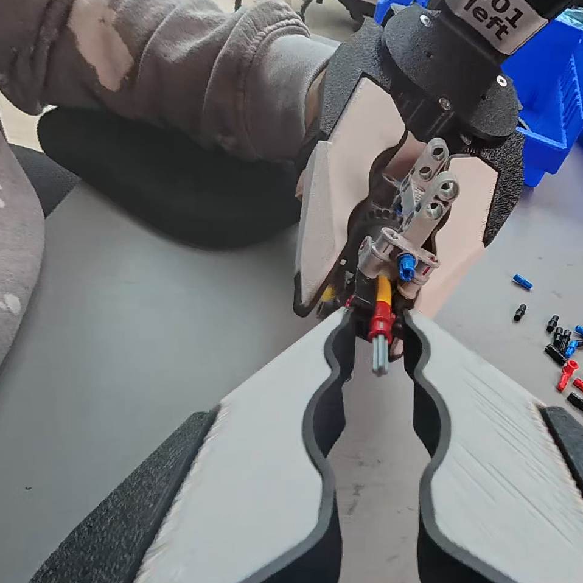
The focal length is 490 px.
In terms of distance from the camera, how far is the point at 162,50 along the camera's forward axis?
0.335 meters

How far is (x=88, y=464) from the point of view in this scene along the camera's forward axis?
0.686 ft

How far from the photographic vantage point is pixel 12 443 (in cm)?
21.3

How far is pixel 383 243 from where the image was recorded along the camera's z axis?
0.524 ft

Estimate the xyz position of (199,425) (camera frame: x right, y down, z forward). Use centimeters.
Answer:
(-1.6, 2.6, 9.4)

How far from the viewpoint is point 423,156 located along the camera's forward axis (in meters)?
0.182

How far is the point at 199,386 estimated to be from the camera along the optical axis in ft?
0.806

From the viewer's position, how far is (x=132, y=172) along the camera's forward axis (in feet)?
1.139

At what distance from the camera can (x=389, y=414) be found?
24.5 cm

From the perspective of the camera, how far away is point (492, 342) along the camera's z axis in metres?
0.299
